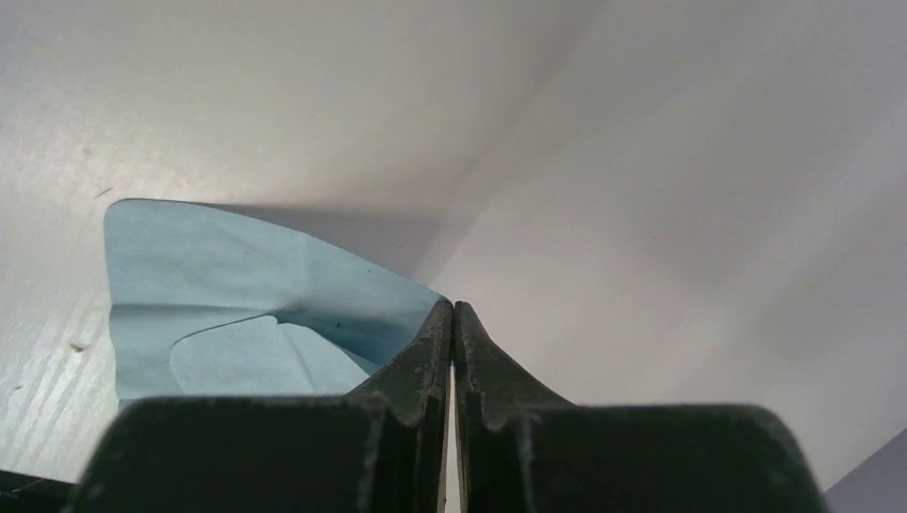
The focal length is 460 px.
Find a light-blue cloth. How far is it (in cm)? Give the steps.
Pixel: (256, 314)
Edges: (113, 304), (420, 286)
Size in the image = √((420 − 113)² + (304 − 286)²) = 308 px
True size ≈ 11.1 cm
Distance = focal length × true size ÷ size in the image = 460 × 11.1 ÷ 308 = 16.6 cm
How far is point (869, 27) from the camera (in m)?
0.186
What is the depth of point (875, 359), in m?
0.305
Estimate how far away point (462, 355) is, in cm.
9.8
